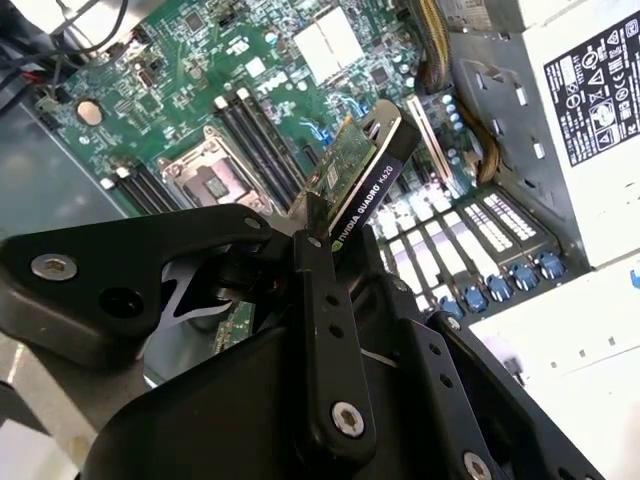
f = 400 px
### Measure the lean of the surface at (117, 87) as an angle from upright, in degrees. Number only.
85

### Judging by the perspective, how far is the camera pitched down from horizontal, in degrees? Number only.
57

